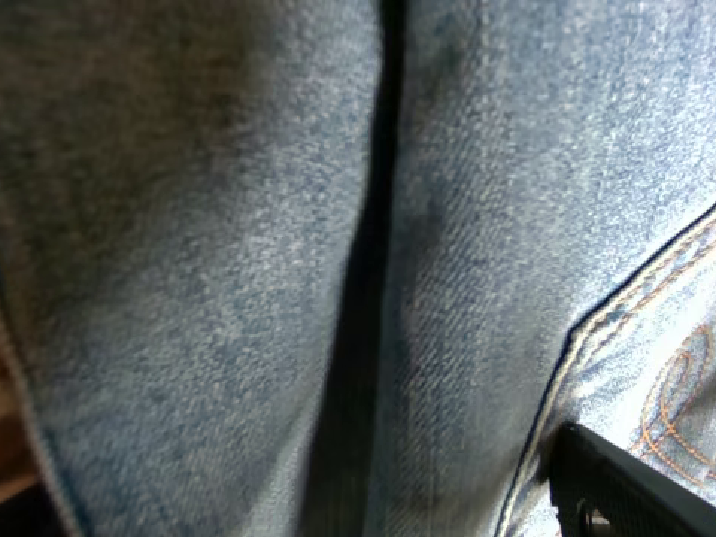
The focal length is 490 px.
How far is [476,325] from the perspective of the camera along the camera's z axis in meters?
0.07

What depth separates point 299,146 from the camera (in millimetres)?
61

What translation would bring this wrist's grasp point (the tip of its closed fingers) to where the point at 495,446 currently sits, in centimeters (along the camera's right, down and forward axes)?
(2.4, -0.2, -0.8)

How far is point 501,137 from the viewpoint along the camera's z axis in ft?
0.22

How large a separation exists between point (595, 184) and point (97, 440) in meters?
0.08

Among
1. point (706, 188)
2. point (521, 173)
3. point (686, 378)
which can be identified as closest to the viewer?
point (521, 173)

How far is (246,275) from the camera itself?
63mm

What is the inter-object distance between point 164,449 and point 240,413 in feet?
0.04

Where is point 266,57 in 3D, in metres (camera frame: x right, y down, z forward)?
(-0.010, -0.024, 0.055)

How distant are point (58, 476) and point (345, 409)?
1.56 inches

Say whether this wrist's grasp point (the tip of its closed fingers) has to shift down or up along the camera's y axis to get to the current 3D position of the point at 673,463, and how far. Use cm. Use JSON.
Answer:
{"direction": "down", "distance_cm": 2.0}

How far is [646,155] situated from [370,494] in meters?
0.08

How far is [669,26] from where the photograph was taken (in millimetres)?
75

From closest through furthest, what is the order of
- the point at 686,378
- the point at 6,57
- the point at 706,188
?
the point at 6,57, the point at 706,188, the point at 686,378

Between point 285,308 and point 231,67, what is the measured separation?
0.101ft

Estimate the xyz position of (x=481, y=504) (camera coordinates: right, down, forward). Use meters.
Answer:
(0.024, 0.046, 0.092)

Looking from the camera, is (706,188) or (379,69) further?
(706,188)

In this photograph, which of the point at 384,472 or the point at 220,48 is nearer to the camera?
the point at 220,48

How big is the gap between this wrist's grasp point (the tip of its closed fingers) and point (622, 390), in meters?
0.06

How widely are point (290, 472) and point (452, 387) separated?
29mm

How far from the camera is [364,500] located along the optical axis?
0.08 meters

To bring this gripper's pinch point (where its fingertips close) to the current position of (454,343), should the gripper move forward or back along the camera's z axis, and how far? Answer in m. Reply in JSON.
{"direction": "back", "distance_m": 0.021}

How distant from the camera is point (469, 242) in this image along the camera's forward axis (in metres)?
0.07

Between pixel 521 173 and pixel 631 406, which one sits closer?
pixel 521 173

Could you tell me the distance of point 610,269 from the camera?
3.44 inches

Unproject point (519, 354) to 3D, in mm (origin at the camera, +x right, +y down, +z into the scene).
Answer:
(27, 14, 81)

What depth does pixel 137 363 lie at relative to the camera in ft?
0.20
